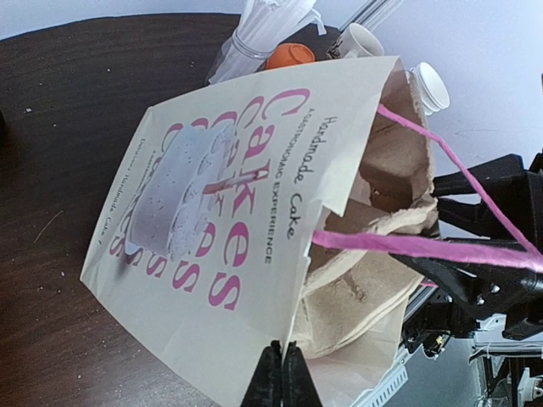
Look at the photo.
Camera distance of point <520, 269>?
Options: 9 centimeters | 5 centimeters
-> 9 centimeters
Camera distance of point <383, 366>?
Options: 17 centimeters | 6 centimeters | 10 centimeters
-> 17 centimeters
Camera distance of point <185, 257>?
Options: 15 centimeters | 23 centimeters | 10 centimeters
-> 15 centimeters
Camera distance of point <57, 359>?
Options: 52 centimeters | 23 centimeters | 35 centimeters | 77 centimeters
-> 23 centimeters
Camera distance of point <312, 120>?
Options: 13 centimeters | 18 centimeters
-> 13 centimeters
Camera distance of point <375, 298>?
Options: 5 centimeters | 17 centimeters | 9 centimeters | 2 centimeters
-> 17 centimeters
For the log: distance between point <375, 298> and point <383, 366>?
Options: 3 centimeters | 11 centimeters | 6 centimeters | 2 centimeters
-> 6 centimeters
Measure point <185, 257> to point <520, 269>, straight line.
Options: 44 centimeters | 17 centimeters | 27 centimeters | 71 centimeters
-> 17 centimeters
